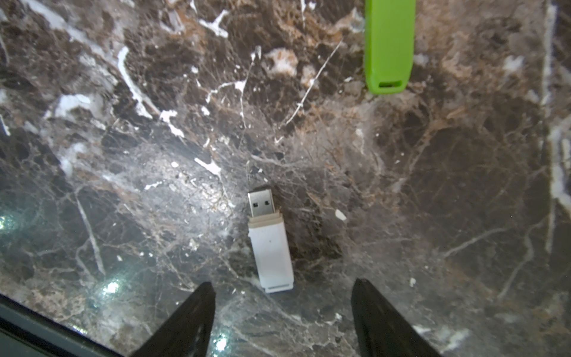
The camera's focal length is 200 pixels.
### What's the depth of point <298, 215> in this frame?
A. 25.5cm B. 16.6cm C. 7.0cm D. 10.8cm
D

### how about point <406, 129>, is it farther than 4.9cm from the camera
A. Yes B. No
A

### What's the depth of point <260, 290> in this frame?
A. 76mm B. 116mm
B

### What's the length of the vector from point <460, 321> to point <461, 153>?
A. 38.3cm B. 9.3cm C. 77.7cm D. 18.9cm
B

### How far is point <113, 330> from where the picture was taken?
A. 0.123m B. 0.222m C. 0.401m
A

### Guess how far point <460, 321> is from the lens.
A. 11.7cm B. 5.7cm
A

